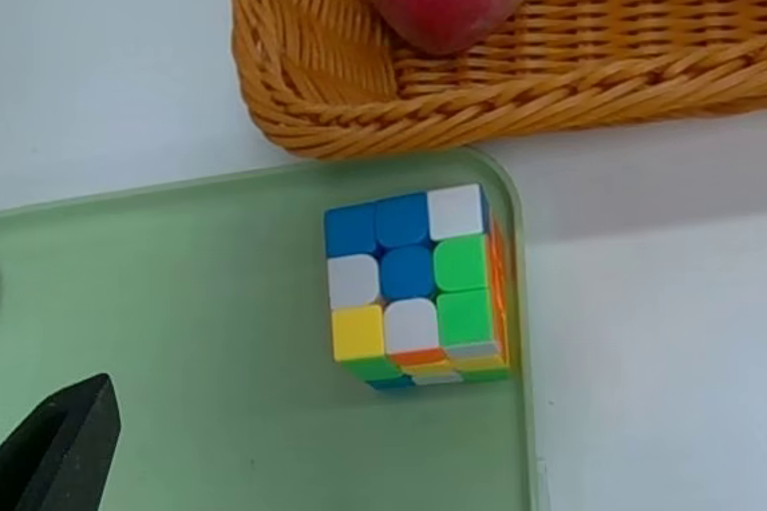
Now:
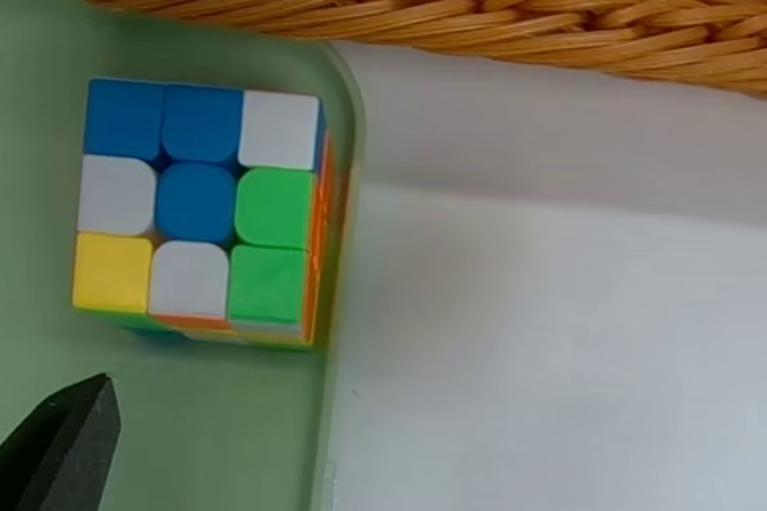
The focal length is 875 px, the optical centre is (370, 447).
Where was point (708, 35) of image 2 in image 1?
[745, 62]
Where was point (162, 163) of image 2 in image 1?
[380, 253]
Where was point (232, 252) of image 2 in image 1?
[437, 300]
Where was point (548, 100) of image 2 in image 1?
[662, 151]
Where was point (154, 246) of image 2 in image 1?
[383, 308]
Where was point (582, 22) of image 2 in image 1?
[649, 80]
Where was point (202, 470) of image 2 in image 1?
[442, 483]
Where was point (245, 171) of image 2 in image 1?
[437, 244]
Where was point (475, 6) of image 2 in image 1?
[571, 91]
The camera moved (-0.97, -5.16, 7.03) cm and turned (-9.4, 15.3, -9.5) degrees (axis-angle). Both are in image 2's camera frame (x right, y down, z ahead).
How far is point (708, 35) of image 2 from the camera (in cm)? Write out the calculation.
In image 1: (745, 62)
Lens distortion: small
With the camera's turn undone = (745, 62) rotated by (9.4, -15.3, 9.5) degrees = (579, -31)
Shift in x = 579 - 708 = -129 px
Pixels from centre = 579 - 370 = 209 px
Depth = (focal length * move right - pixels from centre * move ahead) / shift = (875 * (-0.97) - 209 * 7.03) / (-129) = (-848.75 - 1469.27) / (-129) = -2318.02 / (-129) = 18.0 cm
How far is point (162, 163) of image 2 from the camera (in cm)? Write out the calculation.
In image 1: (380, 253)
Lens distortion: small
With the camera's turn undone = (380, 253) rotated by (9.4, -15.3, 9.5) degrees = (184, 71)
Shift in y = 71 - 163 = -92 px
Pixels from centre = 71 - 447 = -376 px
Depth = (focal length * move down - pixels from centre * move ahead) / shift = (875 * (-5.16) - (-376) * 7.03) / (-92) = (-4515 - (-2643.28)) / (-92) = -1871.72 / (-92) = 20.3 cm
